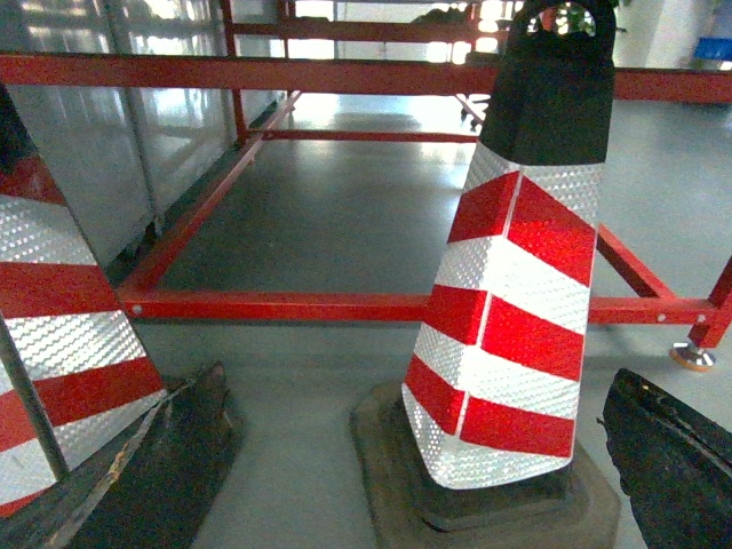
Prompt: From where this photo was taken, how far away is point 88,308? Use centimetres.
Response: 52.9 centimetres

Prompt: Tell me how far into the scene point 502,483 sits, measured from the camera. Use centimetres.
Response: 60.6 centimetres

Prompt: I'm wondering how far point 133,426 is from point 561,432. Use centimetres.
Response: 61.0 centimetres

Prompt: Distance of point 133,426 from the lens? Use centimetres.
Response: 8.4 centimetres

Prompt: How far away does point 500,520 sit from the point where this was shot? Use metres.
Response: 0.625 metres

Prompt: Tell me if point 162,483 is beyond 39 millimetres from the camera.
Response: yes

